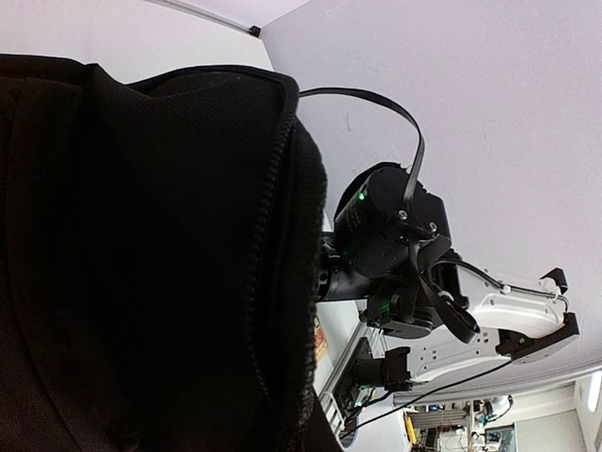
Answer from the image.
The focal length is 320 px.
Estimate the distance between the camera and the spot at pixel 219,47. Give it in cm. 51.7 centimeters
need distance the spot at pixel 258,49 to the spot at pixel 428,185
Give it in cm. 47.3 centimeters
Which is the more faraway one, the spot at pixel 373,128 or the spot at pixel 163,46? the spot at pixel 373,128
